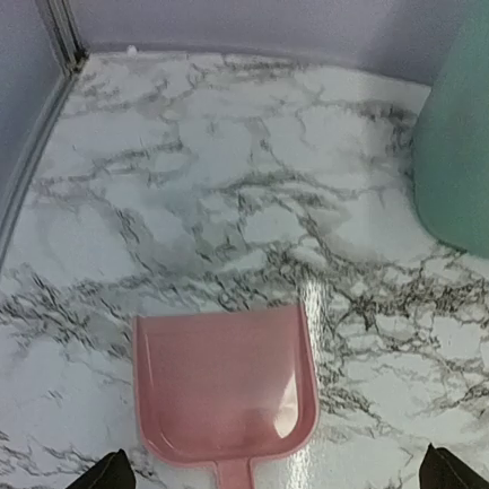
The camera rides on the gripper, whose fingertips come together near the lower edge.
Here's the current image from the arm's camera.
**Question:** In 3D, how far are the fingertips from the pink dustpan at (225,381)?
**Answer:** 0.217 metres

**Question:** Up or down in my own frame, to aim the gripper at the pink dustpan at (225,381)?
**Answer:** down

